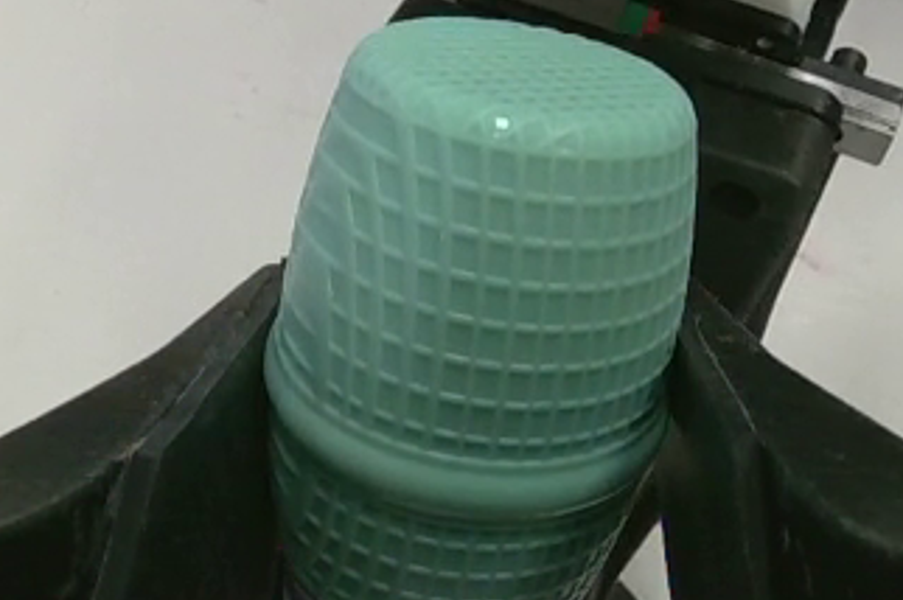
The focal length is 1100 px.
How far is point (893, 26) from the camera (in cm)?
62.1
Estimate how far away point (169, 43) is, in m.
0.573
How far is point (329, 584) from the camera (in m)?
0.121
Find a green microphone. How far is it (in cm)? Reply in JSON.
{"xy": [483, 287], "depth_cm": 10.3}
